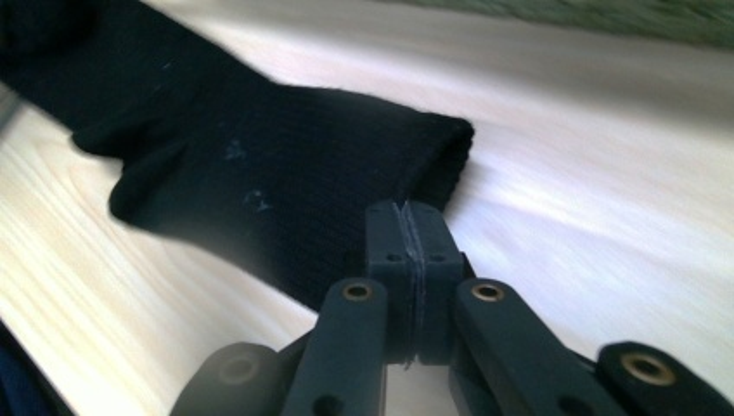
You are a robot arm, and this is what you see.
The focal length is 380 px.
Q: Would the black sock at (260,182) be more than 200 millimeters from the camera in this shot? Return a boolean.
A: false
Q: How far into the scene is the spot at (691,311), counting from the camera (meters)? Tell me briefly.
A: Measured from the camera, the spot at (691,311) is 0.091 meters away.
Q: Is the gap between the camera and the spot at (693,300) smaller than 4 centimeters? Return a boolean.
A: false
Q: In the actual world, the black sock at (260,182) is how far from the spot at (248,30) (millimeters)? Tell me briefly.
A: The 3D distance between the black sock at (260,182) and the spot at (248,30) comes to 93 millimeters.
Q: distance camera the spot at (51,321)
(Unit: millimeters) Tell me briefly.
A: Seen from the camera, the spot at (51,321) lies at a depth of 160 millimeters.
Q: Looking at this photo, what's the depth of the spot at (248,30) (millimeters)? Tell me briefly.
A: From the lens, the spot at (248,30) is about 181 millimeters away.
